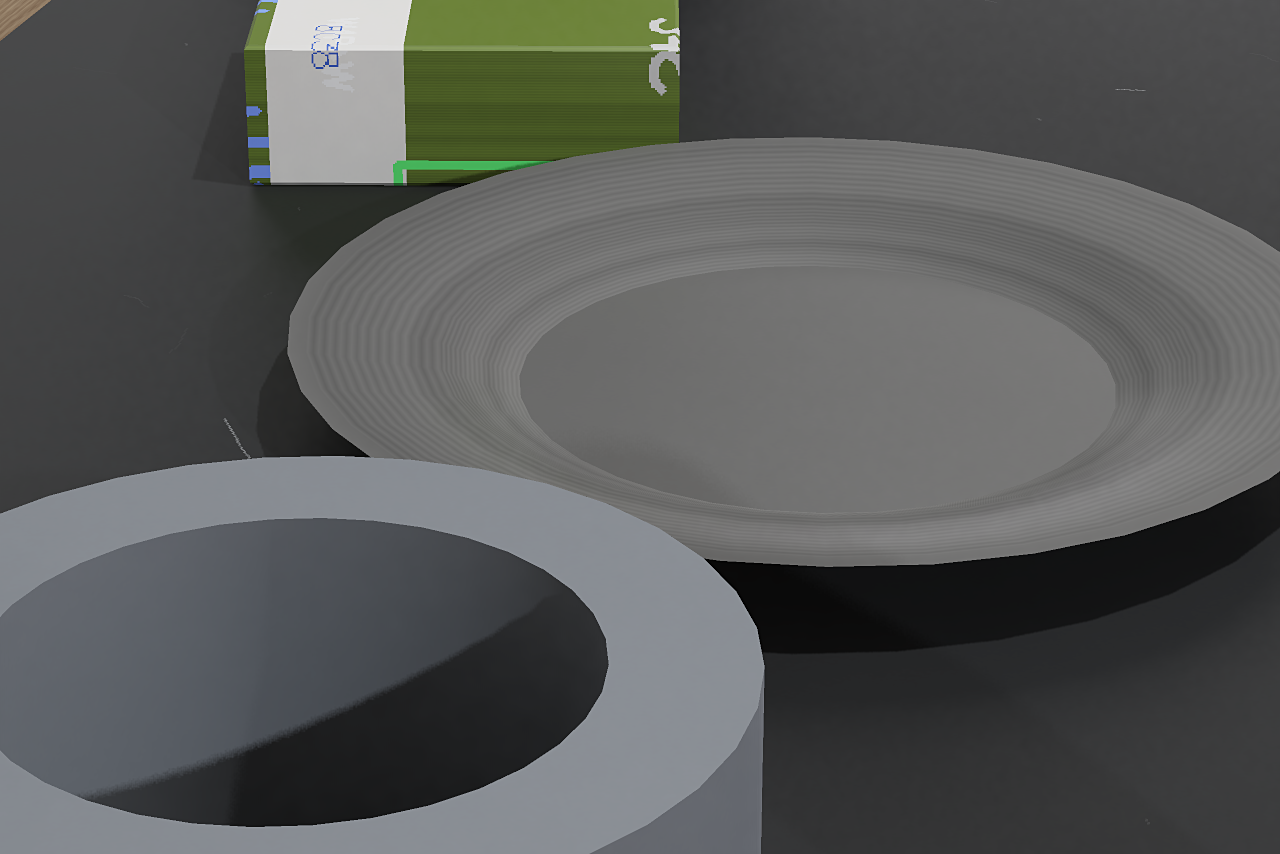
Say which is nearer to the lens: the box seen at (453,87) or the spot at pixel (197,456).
The spot at pixel (197,456)
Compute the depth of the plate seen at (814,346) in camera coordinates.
About 0.628 m
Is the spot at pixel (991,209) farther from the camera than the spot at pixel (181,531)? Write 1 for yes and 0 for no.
1
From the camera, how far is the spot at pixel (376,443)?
About 0.568 m
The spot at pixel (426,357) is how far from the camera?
About 0.608 m
